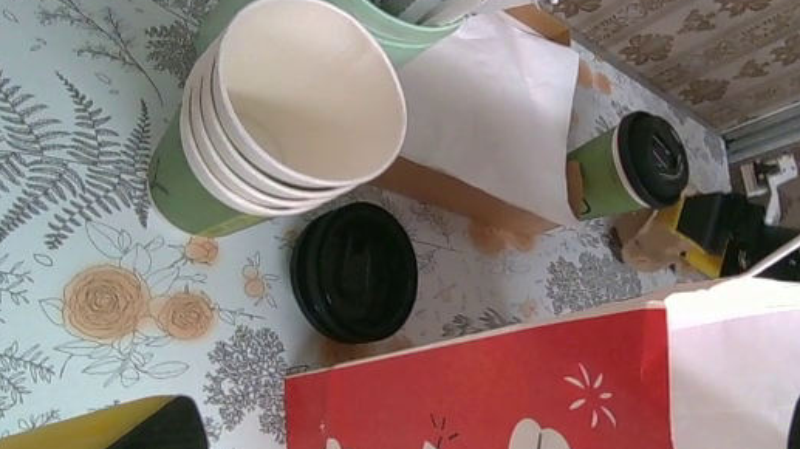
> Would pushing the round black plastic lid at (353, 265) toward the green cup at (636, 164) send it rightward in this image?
yes
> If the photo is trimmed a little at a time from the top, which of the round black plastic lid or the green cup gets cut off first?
the green cup
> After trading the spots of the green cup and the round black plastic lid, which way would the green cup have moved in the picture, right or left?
left
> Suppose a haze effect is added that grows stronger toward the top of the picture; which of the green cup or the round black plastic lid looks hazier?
the green cup
